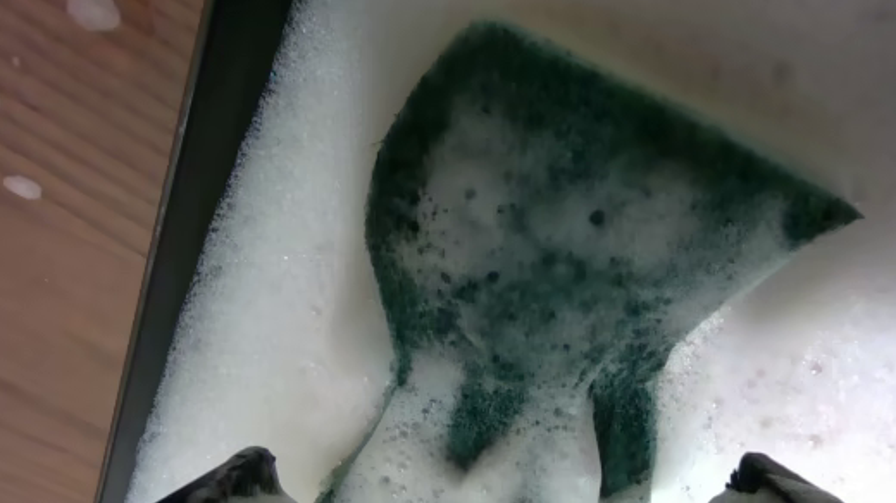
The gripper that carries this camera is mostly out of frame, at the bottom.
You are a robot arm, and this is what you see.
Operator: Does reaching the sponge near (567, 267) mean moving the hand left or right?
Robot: Right
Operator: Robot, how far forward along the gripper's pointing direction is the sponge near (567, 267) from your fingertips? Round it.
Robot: ~0.03 m
